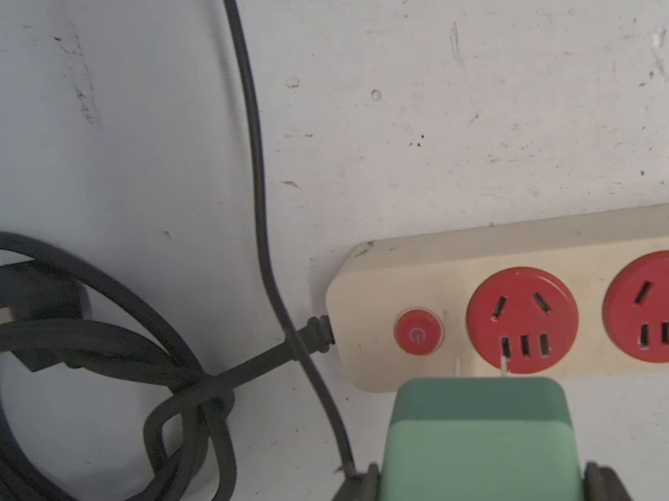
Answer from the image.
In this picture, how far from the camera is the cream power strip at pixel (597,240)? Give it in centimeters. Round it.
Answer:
13cm
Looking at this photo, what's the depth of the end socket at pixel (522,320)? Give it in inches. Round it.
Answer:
5in
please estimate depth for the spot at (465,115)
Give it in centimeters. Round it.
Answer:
15cm
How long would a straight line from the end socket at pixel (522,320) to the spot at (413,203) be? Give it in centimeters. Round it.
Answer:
6cm
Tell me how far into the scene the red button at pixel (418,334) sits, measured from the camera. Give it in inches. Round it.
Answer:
6in
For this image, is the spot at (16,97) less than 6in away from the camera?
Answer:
no
